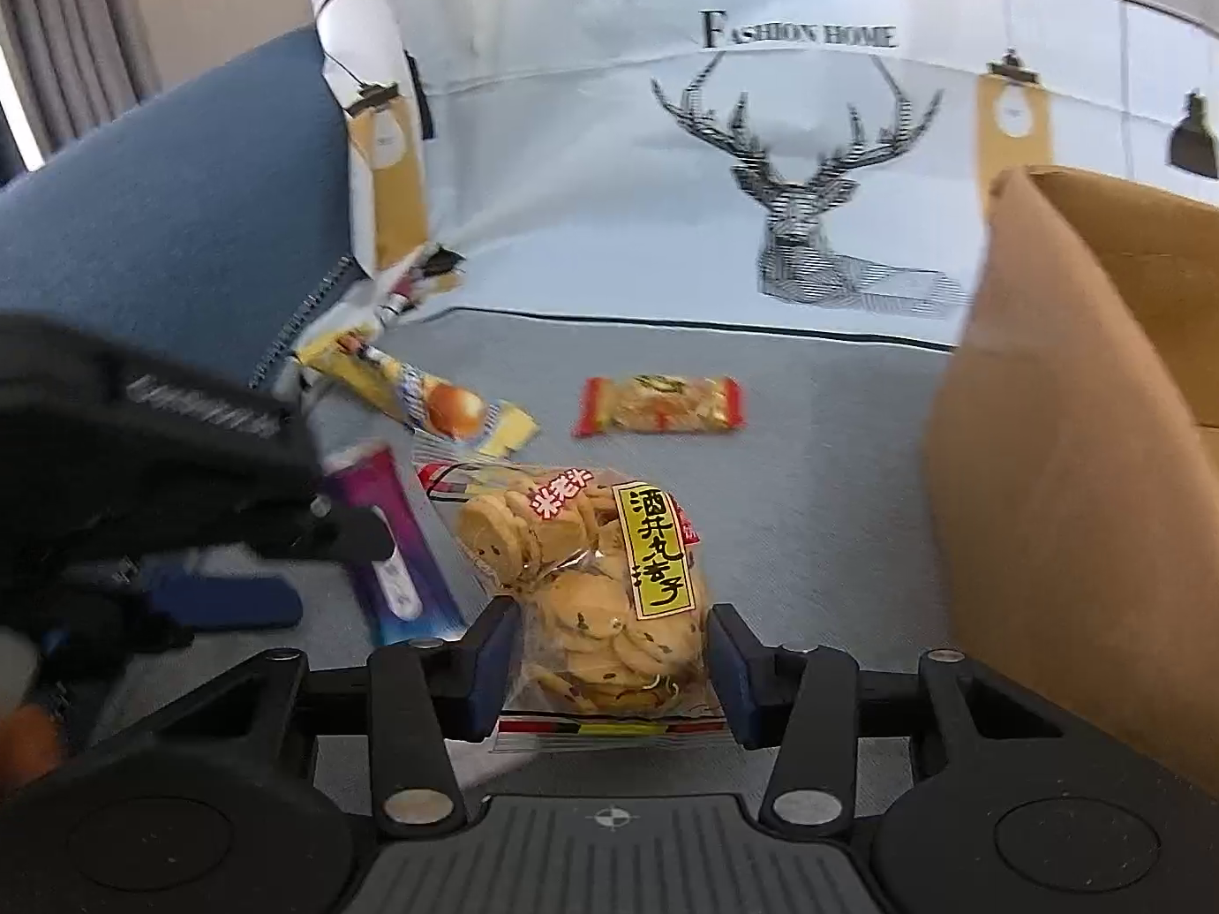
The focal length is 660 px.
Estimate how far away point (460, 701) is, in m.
0.091
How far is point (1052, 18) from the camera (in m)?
0.295
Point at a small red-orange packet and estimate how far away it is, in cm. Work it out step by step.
Location: (647, 404)
Endpoints: (581, 406), (741, 401)
Apparent size = sqrt((741 - 581)^2 + (406 - 401)^2) = 160 px
Physical size ≈ 6.8 cm
Distance from the camera = focal length * physical size / apparent size = 660 * 6.8 / 160 = 28.1 cm
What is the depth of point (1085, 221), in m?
0.165
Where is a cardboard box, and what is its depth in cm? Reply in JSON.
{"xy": [1128, 424], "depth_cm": 10.1}
